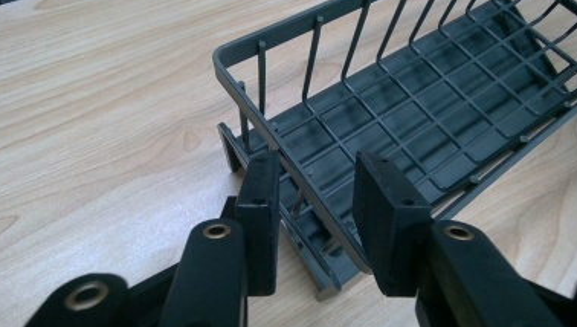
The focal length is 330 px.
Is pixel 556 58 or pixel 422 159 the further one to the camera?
pixel 556 58

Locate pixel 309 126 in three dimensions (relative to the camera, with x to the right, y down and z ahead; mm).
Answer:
(12, -22, 197)

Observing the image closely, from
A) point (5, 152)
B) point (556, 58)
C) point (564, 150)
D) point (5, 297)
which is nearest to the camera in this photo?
point (5, 297)

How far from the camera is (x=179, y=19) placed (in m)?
0.253

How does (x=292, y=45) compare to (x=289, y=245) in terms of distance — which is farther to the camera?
(x=292, y=45)

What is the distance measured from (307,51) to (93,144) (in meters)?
0.162

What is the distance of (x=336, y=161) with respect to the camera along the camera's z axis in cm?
19.1

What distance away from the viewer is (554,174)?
224 millimetres

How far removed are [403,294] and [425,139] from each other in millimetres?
142

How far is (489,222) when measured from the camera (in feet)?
0.676

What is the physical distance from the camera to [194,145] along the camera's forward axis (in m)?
0.210

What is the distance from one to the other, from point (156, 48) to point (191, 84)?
0.043 metres

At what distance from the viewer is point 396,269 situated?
0.078 m

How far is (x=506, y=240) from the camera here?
0.202 metres

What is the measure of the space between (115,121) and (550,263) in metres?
0.283

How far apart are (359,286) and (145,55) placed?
0.690 feet

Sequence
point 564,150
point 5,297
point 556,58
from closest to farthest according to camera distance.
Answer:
point 5,297 < point 564,150 < point 556,58

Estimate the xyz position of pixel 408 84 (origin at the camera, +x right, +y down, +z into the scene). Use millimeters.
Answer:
(79, -52, 217)

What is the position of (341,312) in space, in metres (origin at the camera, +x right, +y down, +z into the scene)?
(0.028, 0.079, 0.177)

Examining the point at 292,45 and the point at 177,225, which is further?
the point at 292,45

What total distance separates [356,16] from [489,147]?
14.7 cm

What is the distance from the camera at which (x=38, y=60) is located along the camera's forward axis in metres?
0.227

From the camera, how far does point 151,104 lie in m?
0.220
